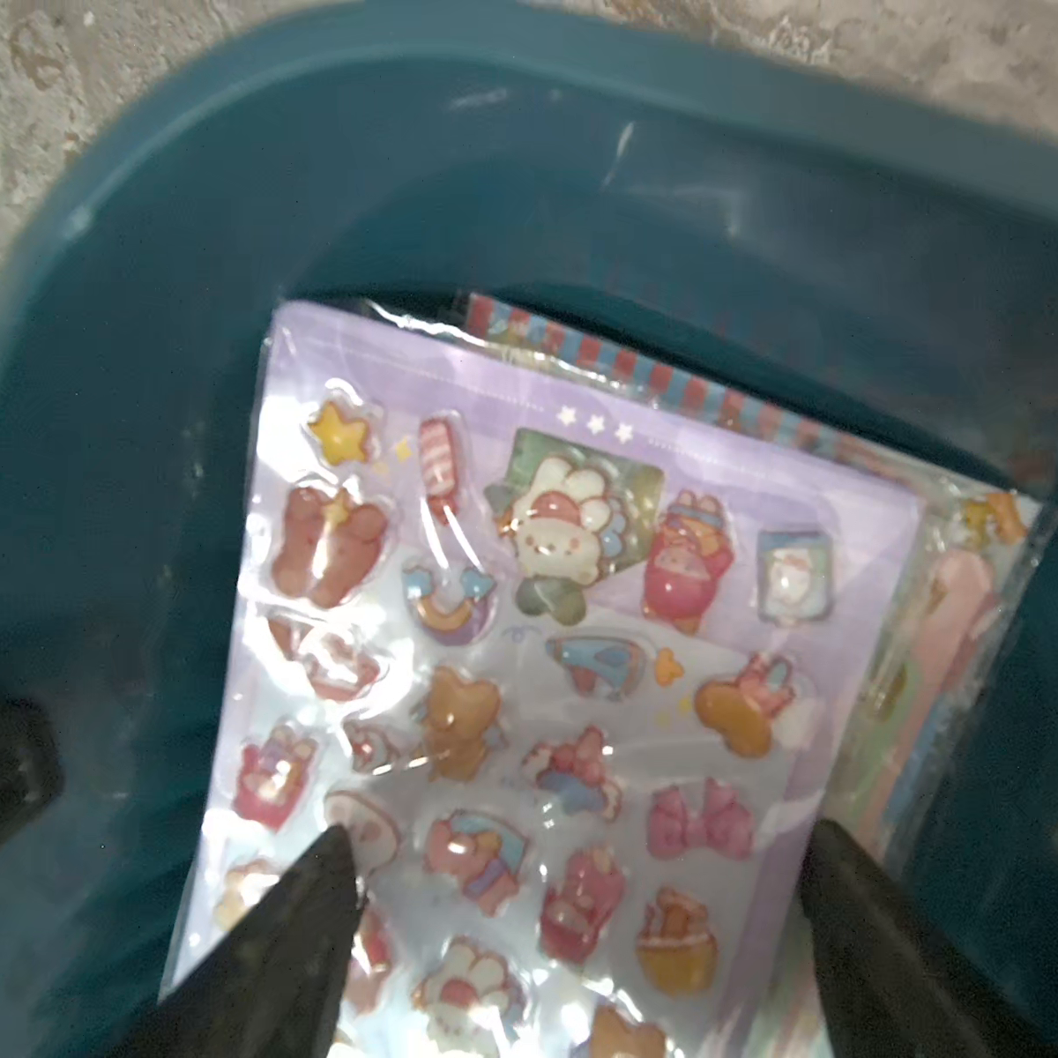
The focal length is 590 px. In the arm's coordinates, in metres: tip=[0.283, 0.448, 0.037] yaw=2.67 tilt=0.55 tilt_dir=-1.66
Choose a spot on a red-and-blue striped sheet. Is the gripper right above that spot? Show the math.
Red-and-blue striped sheet: pixel (597, 361)
Spot straight below the gripper: (591, 860)
Offset right in the image ≈ 0.002 m
Offset up in the image ≈ 0.074 m
Image right, in the arm's axes = (cos(yaw), sin(yaw)) = (cos(2.67), sin(2.67)) = (-0.891, 0.454)
Image up, in the arm's axes = (-sin(yaw), cos(yaw)) = (-0.454, -0.891)
Move = offset right * image right + offset up * image up = 0.002 * (-0.891, 0.454) + 0.074 * (-0.454, -0.891) = (-0.035, -0.065) m
New position = tip + move = (0.283, 0.448) + (-0.035, -0.065) = (0.248, 0.383) m
Distance to move = sqrt((-0.035)^2 + (-0.065)^2) = 0.074 m
Lined up (within 0.02 m)? 0.074 >= 0.02, so no
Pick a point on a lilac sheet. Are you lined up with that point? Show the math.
Lilac sheet: pixel (550, 642)
Spot straight below the gripper: (591, 860)
Offset right in the image ≈ -0.005 m
Offset up in the image ≈ 0.034 m
Image right, in the arm's axes = (cos(yaw), sin(yaw)) = (cos(2.67), sin(2.67)) = (-0.891, 0.454)
Image up, in the arm's axes = (-sin(yaw), cos(yaw)) = (-0.454, -0.891)
Move = offset right * image right + offset up * image up = -0.005 * (-0.891, 0.454) + 0.034 * (-0.454, -0.891) = (-0.011, -0.033) m
New position = tip + move = (0.283, 0.448) + (-0.011, -0.033) = (0.272, 0.415) m
Distance to move = sqrt((-0.011)^2 + (-0.033)^2) = 0.035 m
Lined up (within 0.02 m)? 0.035 >= 0.02, so no
